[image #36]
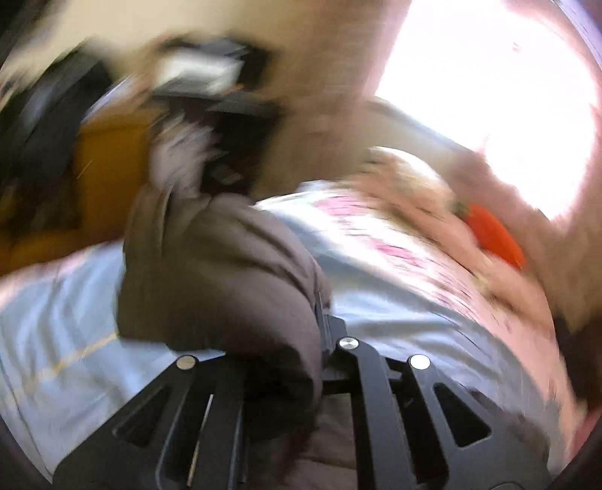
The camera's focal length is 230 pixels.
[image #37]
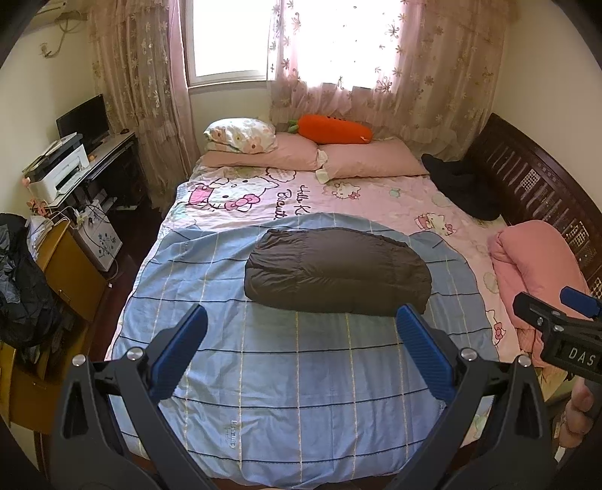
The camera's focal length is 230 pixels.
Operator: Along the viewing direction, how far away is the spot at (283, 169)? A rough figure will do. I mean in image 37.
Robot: roughly 48 inches
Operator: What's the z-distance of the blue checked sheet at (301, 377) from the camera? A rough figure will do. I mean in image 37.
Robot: roughly 22 inches
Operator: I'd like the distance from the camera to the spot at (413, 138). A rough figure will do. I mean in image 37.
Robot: roughly 54 inches
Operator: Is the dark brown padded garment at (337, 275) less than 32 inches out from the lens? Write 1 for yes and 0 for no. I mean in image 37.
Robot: 1
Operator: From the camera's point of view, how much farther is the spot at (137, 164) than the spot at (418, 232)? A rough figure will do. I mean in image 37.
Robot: roughly 19 inches
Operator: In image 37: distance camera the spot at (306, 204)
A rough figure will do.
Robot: roughly 40 inches
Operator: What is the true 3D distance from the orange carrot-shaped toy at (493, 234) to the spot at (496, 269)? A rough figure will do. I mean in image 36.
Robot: roughly 9 inches
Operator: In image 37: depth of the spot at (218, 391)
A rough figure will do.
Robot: roughly 19 inches
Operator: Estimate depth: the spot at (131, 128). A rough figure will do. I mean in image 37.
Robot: roughly 47 inches
